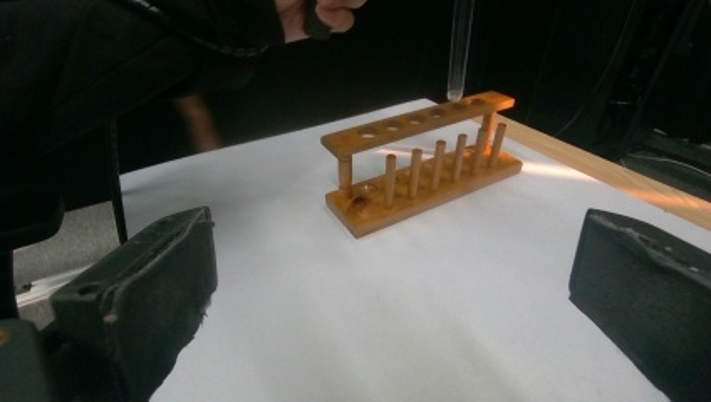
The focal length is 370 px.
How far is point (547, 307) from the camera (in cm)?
28.9
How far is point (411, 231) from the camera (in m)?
0.367
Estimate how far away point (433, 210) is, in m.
0.395
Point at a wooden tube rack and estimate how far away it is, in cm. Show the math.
Pixel: (378, 201)
Endpoints: (409, 112), (435, 205)
Apparent size = sqrt((435 - 409)^2 + (205 - 112)^2) = 97 px
Physical size: about 10.4 cm
Distance from the camera = focal length * physical size / apparent size = 370 * 10.4 / 97 = 39.7 cm
